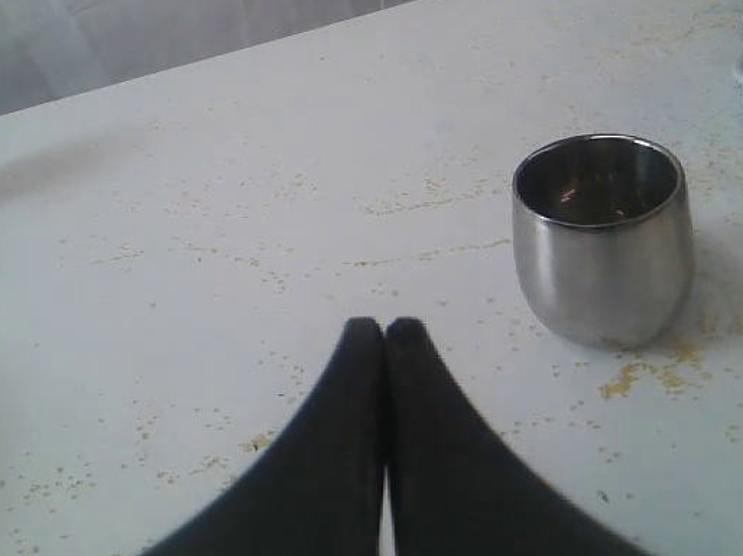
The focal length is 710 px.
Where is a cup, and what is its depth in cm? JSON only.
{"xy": [603, 236], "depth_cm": 27.2}
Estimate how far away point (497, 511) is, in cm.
6.5
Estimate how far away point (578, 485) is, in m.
0.267
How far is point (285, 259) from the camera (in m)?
0.416
